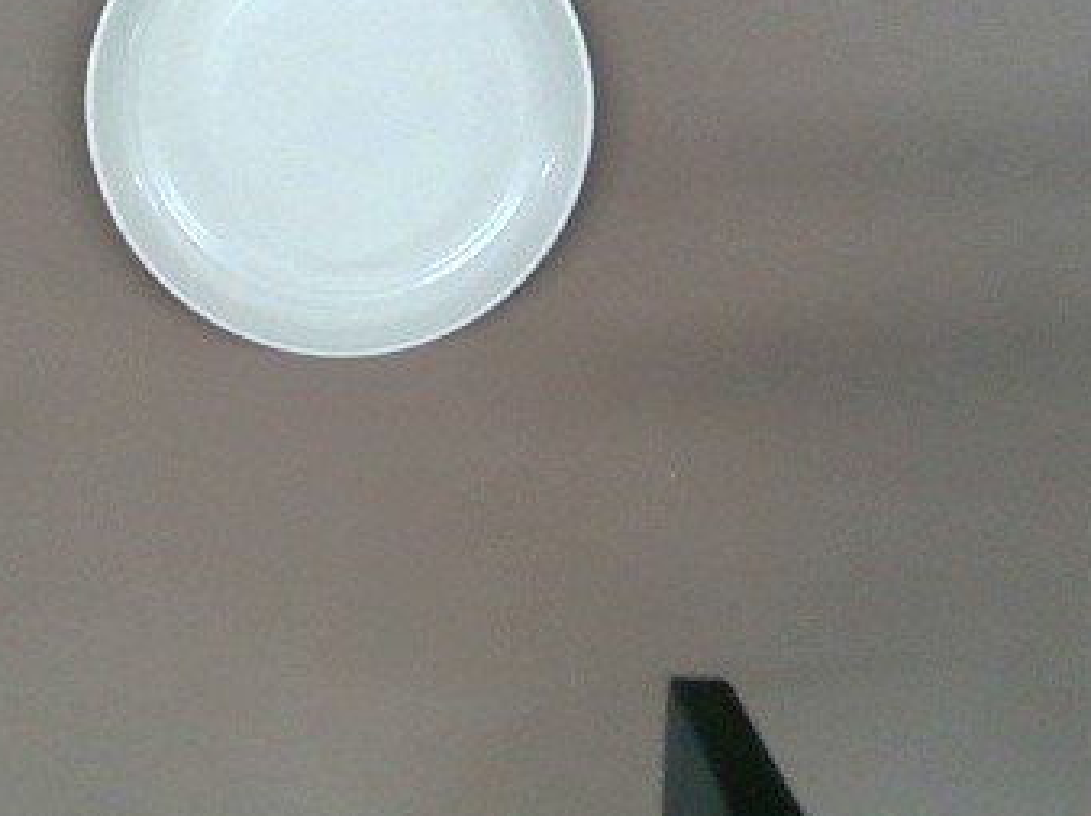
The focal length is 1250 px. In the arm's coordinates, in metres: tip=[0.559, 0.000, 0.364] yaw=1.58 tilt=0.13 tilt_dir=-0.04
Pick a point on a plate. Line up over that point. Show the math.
Plate: at (337, 98)
Spot straight below the gripper: (362, 177)
Offset right in the picture ~ -0.010 m
Offset up in the picture ~ 0.032 m
Picture right, in the arm's axes = (cos(yaw), sin(yaw)) = (cos(1.58), sin(1.58)) = (-0.009, 1.000)
Picture up, in the arm's axes = (-sin(yaw), cos(yaw)) = (-1.000, -0.009)
Move = offset right * picture right + offset up * picture up = -0.010 * (-0.009, 1.000) + 0.032 * (-1.000, -0.009) = (-0.032, -0.010) m
Goal = tip + move = (0.559, 0.000) + (-0.032, -0.010) = (0.527, -0.010) m
Distance to move = sqrt((-0.032)**2 + (-0.010)**2) = 0.034 m
Lined up to begin with (within 0.02 m)? 0.034 >= 0.02, so no
